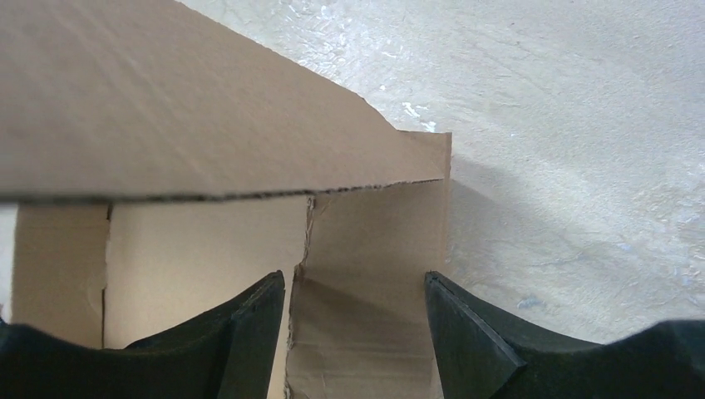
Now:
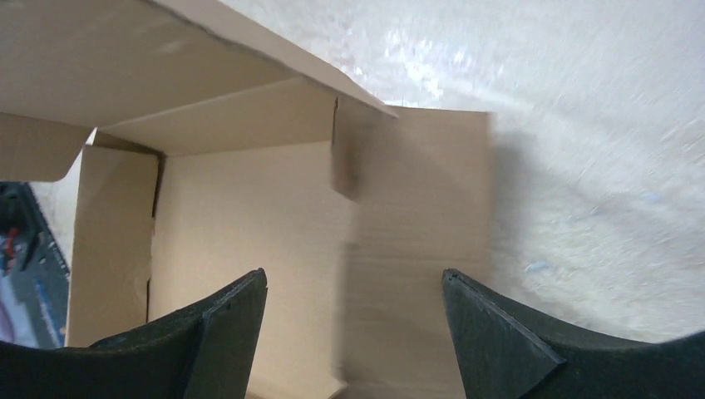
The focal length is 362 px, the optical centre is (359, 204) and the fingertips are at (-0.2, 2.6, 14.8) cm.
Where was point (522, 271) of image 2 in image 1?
[515, 306]
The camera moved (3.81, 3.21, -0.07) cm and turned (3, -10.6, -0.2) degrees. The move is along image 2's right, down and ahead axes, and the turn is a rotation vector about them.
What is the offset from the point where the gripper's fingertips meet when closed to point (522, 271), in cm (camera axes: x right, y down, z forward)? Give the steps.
In image 1: (515, 306)
Lens distortion: small
Corrected for the turn = (515, 306) rotated by (-3, 10.6, 0.2) degrees = (606, 340)
Parallax in x = 606 - 522 = 84 px
Pixels from centre = 606 - 359 = 247 px
Depth = (focal length × move right - pixels from centre × move ahead) / parallax = (362 × 3.81 - 247 × (-0.07)) / 84 = (1379.22 - (-17.29)) / 84 = 1396.51 / 84 = 16.6 cm
Right of the camera = (x - centre x) × depth / focal length = (522 - 359) × 16.6 / 362 = 7.5 cm
Down from the camera = (y - centre y) × depth / focal length = (271 - 204) × 16.6 / 362 = 3.1 cm
From the fingertips = (right, down, depth) - fingertips = (7.5, 3.1, 16.6) - (-0.2, 2.6, 14.8) = (7.7, 0.5, 1.8) cm
Would closing now pinch that exact spot? no
